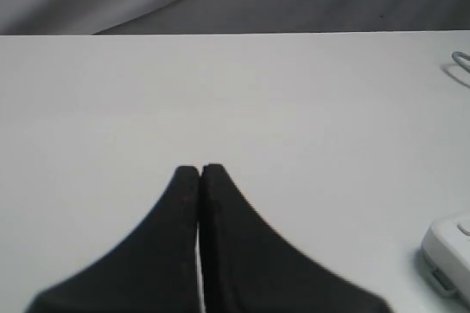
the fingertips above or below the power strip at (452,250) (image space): Above.
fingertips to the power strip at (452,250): 26.1cm.
